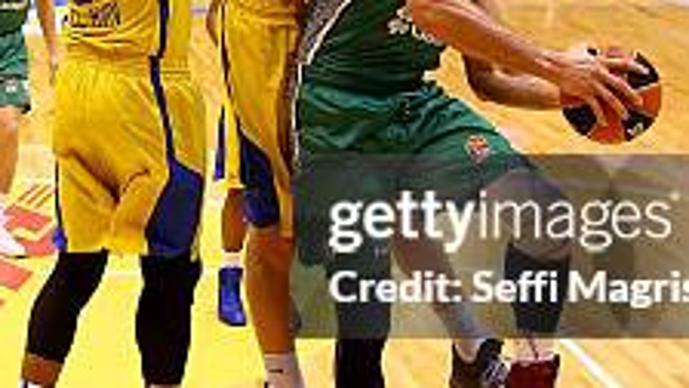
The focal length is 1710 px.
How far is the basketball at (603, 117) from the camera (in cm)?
399.6
